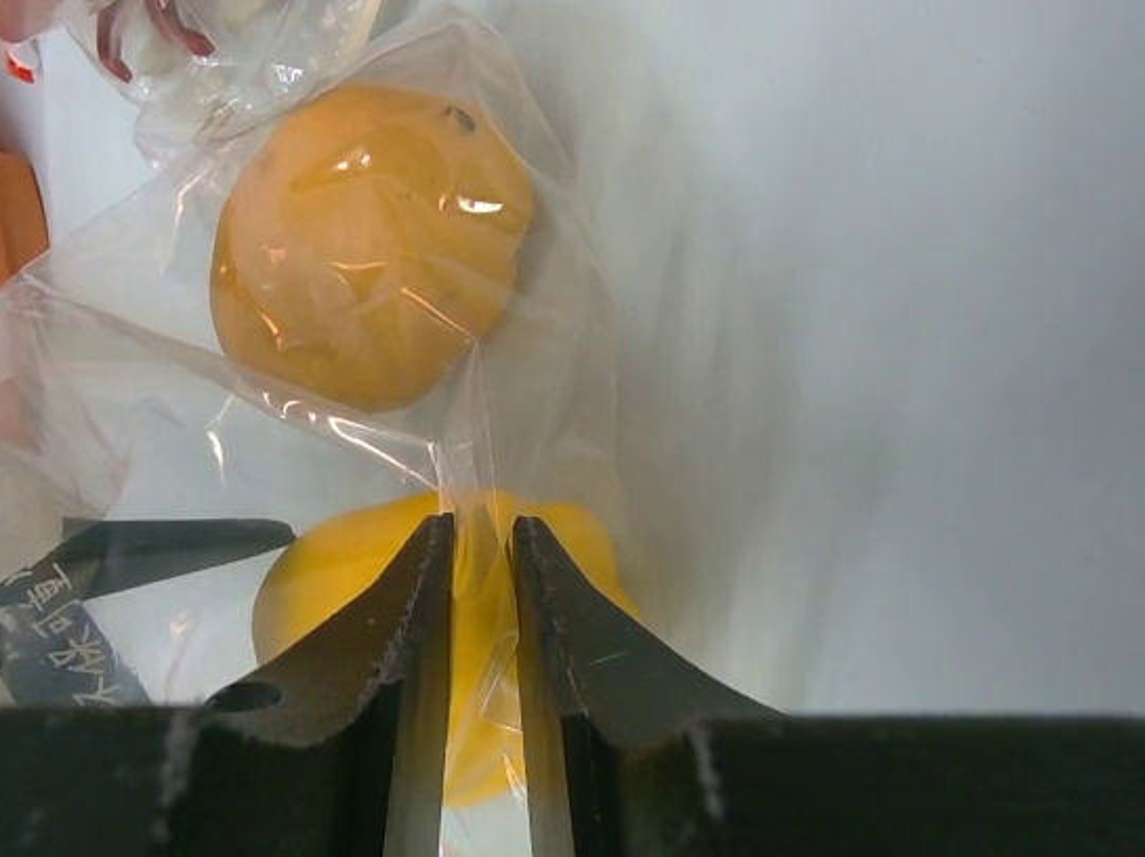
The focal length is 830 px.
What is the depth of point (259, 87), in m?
0.277
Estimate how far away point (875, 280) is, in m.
0.169
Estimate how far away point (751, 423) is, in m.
0.192
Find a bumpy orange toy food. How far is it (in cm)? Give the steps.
Location: (368, 242)
Edge pixels: (329, 398), (410, 92)
Span in pixels = sqrt((410 - 329)^2 + (398 - 92)^2) = 317 px
Physical span ≈ 7.3 cm
Distance = focal length * physical span / span in pixels = 830 * 7.3 / 317 = 19.1 cm
